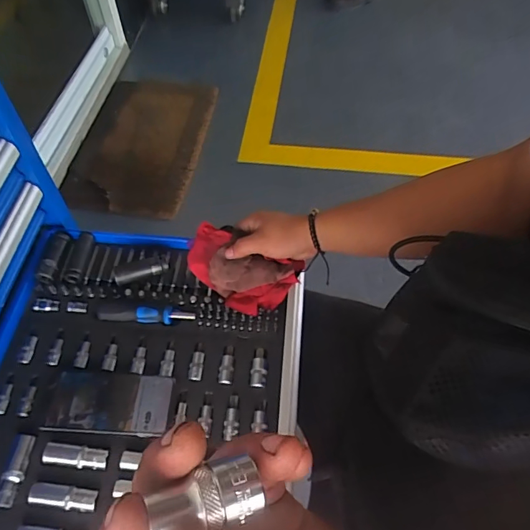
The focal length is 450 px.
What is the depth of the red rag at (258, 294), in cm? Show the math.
Edges: (190, 246), (287, 295)
True size parallel to the image plane: about 14.7 cm
Size in pixels = sqrt((287 - 190)^2 + (295 - 246)^2) = 109 px
Distance from the camera = focal length * true size / size in pixels = 450 * 14.7 / 109 = 60.7 cm
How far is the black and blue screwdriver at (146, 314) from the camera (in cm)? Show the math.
Edges: (97, 312), (195, 317)
True size parallel to the image plane: about 13.9 cm
Size in pixels = sqrt((195 - 97)^2 + (317 - 312)^2) = 98 px
Distance from the camera = focal length * true size / size in pixels = 450 * 13.9 / 98 = 63.8 cm
